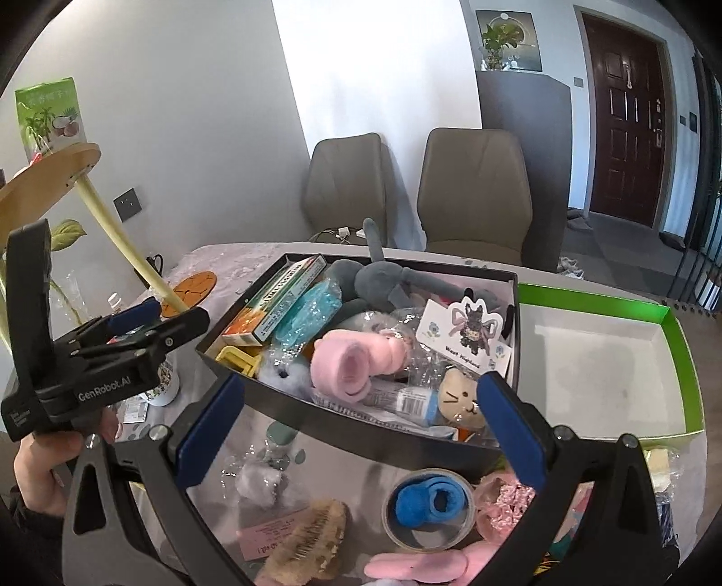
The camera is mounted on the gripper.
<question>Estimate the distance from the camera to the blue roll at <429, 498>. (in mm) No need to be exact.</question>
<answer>Maybe 183 mm.</answer>
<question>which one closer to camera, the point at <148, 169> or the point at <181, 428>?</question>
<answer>The point at <181, 428> is closest.</answer>
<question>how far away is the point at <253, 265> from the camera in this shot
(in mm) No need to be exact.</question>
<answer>It's roughly 657 mm from the lens.</answer>
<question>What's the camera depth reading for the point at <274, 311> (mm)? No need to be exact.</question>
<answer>That's 282 mm.</answer>
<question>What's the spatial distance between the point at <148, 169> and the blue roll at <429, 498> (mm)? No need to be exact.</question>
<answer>I get 1058 mm.</answer>
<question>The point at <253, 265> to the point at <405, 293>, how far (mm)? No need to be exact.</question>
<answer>approx 502 mm</answer>
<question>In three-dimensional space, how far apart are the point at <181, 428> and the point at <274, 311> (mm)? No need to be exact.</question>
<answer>Just about 224 mm.</answer>
